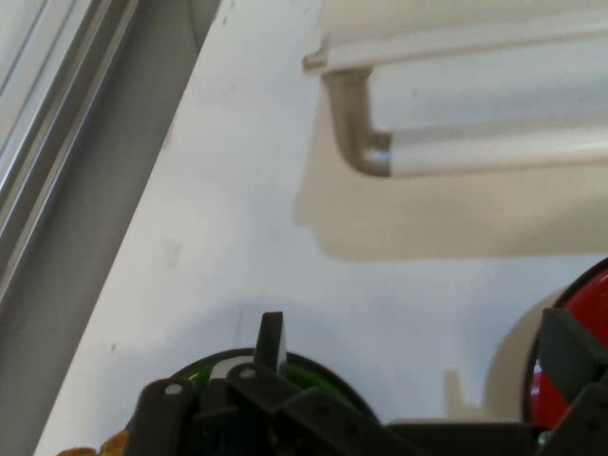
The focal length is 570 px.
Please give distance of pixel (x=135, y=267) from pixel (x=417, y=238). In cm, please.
~19.1 cm
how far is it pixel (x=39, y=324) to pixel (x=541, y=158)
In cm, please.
~34.9 cm
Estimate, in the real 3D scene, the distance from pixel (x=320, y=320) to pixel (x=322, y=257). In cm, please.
~4.0 cm
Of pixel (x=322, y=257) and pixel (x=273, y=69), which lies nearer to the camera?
Pixel (x=322, y=257)
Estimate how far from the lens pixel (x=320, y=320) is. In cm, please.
~34.5 cm
